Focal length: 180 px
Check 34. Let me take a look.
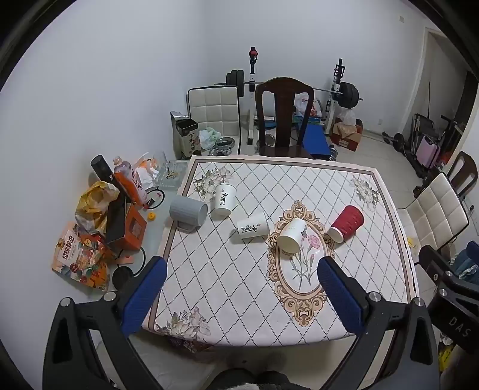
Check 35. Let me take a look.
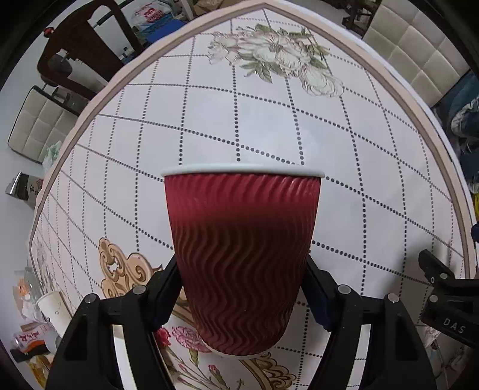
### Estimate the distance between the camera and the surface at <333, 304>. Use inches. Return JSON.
{"estimate_in": 2.6}

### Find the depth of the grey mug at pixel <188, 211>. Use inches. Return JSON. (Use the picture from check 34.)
{"estimate_in": 21.7}

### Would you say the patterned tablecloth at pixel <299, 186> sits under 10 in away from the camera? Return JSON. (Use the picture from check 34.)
{"estimate": false}

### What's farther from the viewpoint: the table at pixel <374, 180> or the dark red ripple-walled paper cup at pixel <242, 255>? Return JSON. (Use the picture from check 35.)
{"estimate": "table"}

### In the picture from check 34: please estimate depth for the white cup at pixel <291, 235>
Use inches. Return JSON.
{"estimate_in": 19.3}

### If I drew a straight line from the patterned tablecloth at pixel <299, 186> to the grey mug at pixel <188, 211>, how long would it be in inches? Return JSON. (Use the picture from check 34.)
{"estimate_in": 16.7}

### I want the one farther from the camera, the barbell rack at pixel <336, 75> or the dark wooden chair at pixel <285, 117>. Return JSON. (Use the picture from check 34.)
{"estimate": "barbell rack"}

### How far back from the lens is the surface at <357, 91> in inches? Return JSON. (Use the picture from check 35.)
{"estimate_in": 6.1}

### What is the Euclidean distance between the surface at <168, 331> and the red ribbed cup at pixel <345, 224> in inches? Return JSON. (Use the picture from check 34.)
{"estimate_in": 24.2}

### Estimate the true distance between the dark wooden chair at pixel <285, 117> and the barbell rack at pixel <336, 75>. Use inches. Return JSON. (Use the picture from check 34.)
{"estimate_in": 47.2}

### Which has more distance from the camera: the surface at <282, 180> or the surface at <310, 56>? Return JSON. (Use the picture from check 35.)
{"estimate": "surface at <310, 56>"}

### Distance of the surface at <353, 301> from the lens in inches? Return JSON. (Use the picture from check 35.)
{"estimate_in": 2.5}

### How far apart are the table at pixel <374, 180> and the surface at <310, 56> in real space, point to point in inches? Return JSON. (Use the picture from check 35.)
{"estimate_in": 6.7}

